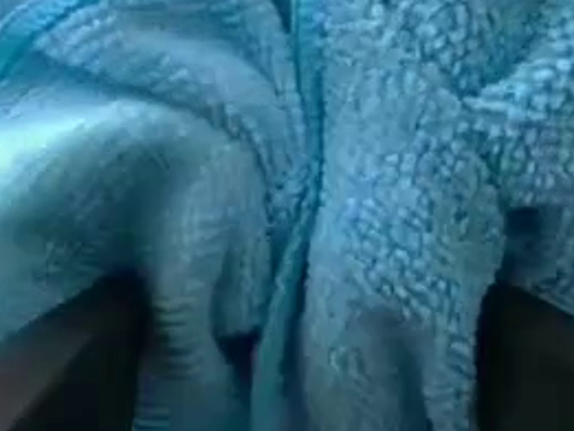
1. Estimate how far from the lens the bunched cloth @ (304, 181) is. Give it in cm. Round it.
Somewhere near 9 centimetres.
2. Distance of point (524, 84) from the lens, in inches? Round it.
I'd say 3 inches.
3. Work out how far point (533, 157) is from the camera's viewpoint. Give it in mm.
Approximately 86 millimetres.
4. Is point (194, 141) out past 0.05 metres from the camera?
yes
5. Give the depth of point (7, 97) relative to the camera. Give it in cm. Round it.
10 centimetres from the camera.
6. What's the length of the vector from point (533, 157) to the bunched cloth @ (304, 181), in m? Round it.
About 0.03 metres apart.
